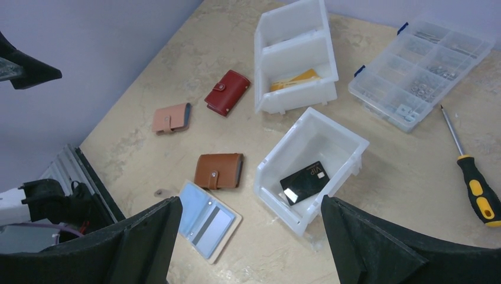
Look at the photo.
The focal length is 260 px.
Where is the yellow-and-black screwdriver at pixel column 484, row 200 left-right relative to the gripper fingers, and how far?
right by 0.313 m

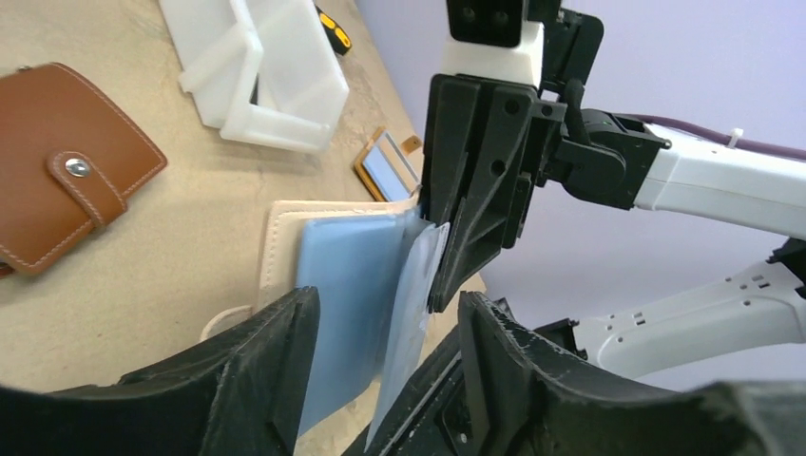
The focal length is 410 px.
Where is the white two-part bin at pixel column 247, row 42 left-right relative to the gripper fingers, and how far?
left by 0.102 m

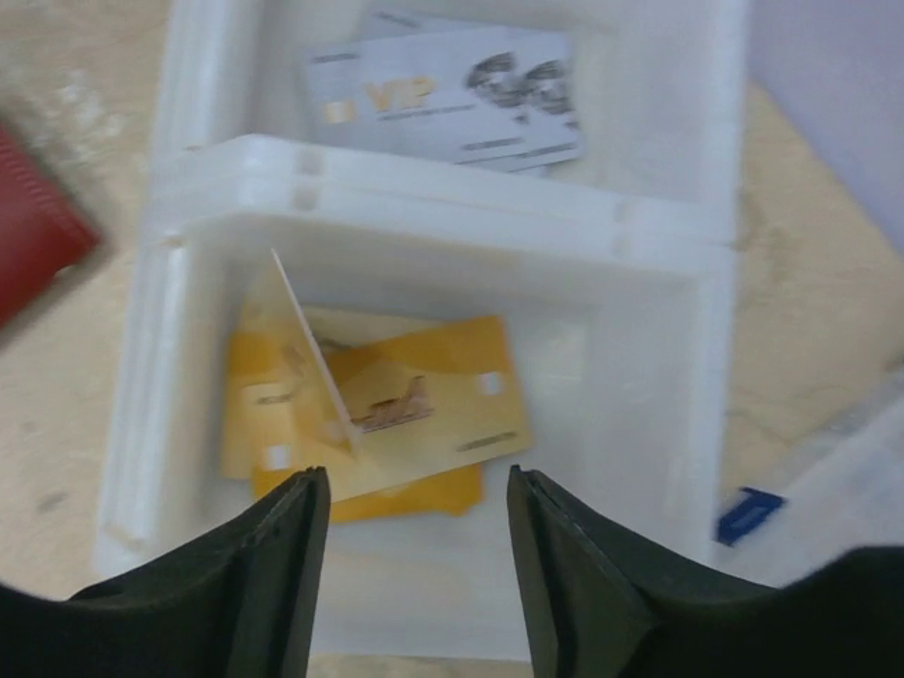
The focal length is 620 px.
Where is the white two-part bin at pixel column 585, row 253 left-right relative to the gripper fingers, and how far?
right by 0.046 m

